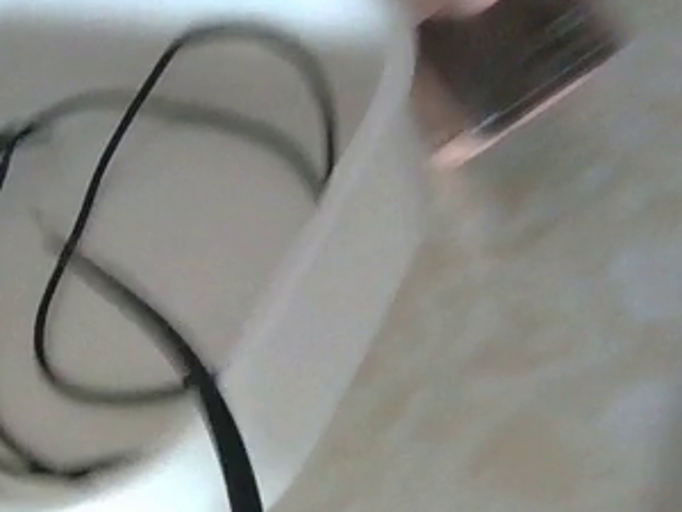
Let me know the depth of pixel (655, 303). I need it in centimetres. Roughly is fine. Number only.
28
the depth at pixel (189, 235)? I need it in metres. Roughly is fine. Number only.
0.31
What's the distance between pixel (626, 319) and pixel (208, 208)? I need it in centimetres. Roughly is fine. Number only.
14
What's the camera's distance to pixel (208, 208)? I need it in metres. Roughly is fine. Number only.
0.31
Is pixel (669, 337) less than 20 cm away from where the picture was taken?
No.
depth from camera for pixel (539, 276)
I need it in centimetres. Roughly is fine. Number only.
29
